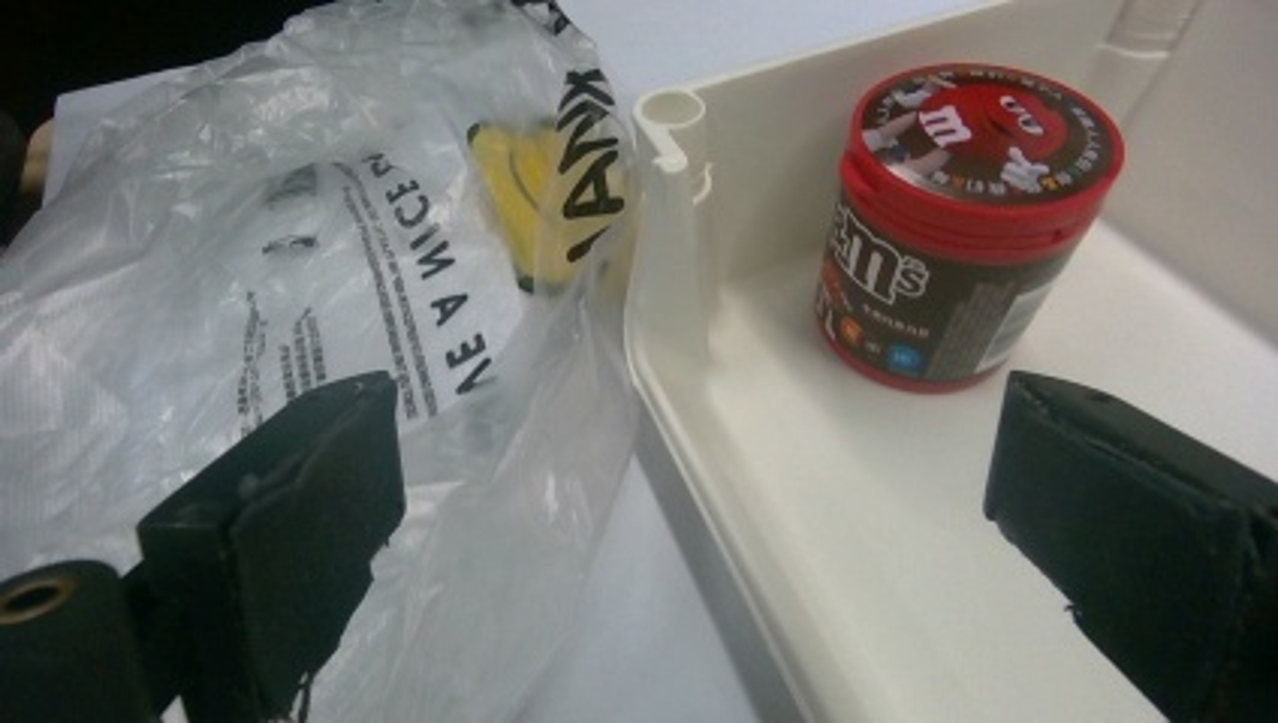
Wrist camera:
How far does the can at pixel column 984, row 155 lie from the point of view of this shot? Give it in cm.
Depth: 15.6 centimeters.

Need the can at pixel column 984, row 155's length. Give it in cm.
Around 9.2 centimeters, longest side.

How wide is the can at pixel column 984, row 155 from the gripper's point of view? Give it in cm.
Roughly 6.0 centimeters.

